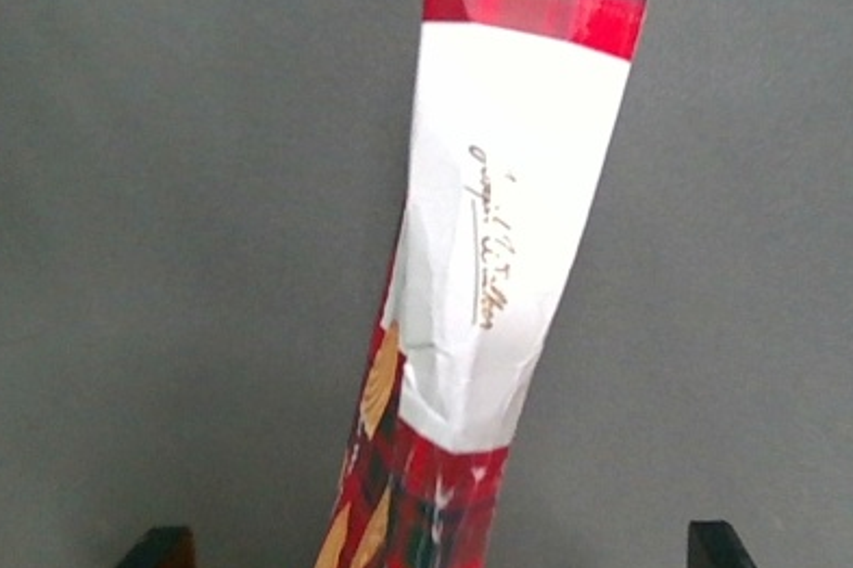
For alignment with the box near (502, 230), the direction of travel is right.
